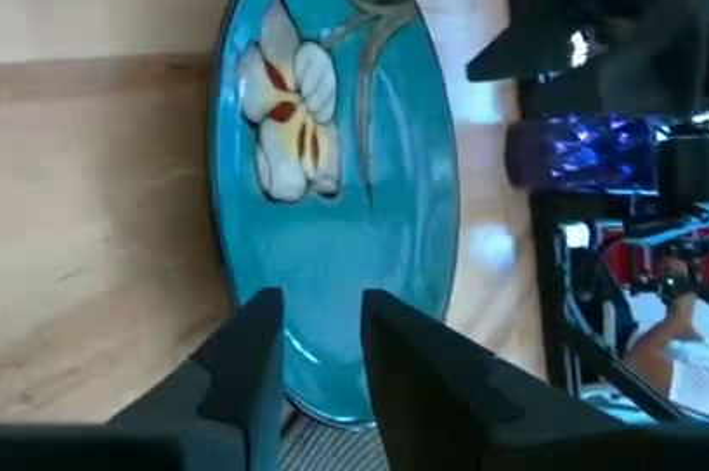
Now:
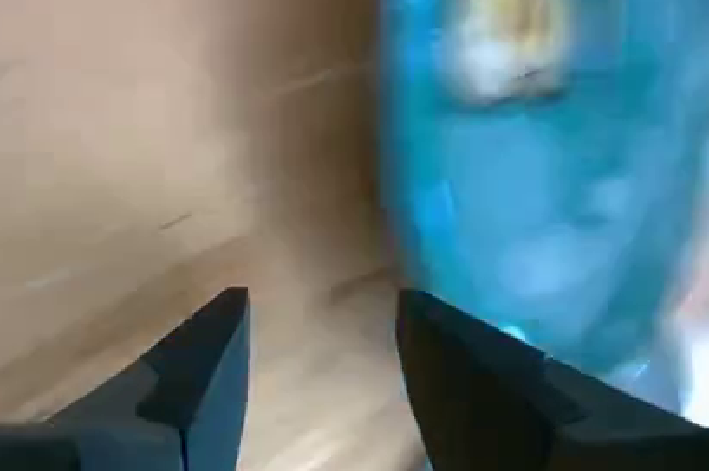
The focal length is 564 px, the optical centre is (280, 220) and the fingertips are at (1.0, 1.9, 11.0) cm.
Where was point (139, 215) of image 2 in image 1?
[44, 271]
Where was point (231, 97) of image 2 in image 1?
[107, 193]
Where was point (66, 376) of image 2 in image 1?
out of view
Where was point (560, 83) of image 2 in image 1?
[334, 186]
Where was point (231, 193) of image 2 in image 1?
[107, 258]
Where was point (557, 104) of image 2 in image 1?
[336, 201]
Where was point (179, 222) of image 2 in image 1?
[71, 276]
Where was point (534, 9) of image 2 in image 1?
[307, 139]
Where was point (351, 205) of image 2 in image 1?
[198, 263]
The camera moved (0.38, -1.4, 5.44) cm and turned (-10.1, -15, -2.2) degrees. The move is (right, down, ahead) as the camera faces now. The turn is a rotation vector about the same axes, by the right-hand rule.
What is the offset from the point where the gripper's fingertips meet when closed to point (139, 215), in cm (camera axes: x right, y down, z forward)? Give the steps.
Same point in image 1: (44, 271)
Lens distortion: small
Without the rotation = (44, 271) rotated by (10.1, 15, 2.2) degrees = (204, 165)
Parallax in x = 204 - 139 = 65 px
Pixels from centre = 204 - 280 = -76 px
Depth = (focal length * move right - pixels from centre * move ahead) / parallax = (564 * 0.38 - (-76) * 5.44) / 65 = (214.32 - (-413.44)) / 65 = 627.76 / 65 = 9.7 cm
Right of the camera = (x - centre x) * depth / focal length = (139 - 280) * 9.7 / 564 = -2.4 cm
Down from the camera = (y - centre y) * depth / focal length = (215 - 220) * 9.7 / 564 = -0.1 cm
From the fingertips = (right, down, depth) - fingertips = (-2.4, -0.1, 9.7) - (1.0, 1.9, 11.0) = (-3.4, -2.0, -1.3) cm
Is that point where the fingertips would close? no
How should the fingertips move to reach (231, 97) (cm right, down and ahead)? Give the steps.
Same point in image 1: (107, 193)
Lens distortion: small
Without the rotation = (107, 193) rotated by (10.1, 15, 2.2) degrees = (261, 91)
Parallax in x = 261 - 231 = 30 px
Pixels from centre = 261 - 280 = -19 px
Depth = (focal length * move right - pixels from centre * move ahead) / parallax = (564 * 0.38 - (-19) * 5.44) / 30 = (214.32 - (-103.36)) / 30 = 317.68 / 30 = 10.6 cm
Right of the camera = (x - centre x) * depth / focal length = (231 - 280) * 10.6 / 564 = -0.9 cm
Down from the camera = (y - centre y) * depth / focal length = (97 - 220) * 10.6 / 564 = -2.3 cm
From the fingertips = (right, down, depth) - fingertips = (-0.9, -2.3, 10.6) - (1.0, 1.9, 11.0) = (-1.9, -4.2, -0.4) cm
Is that point where the fingertips would close? no
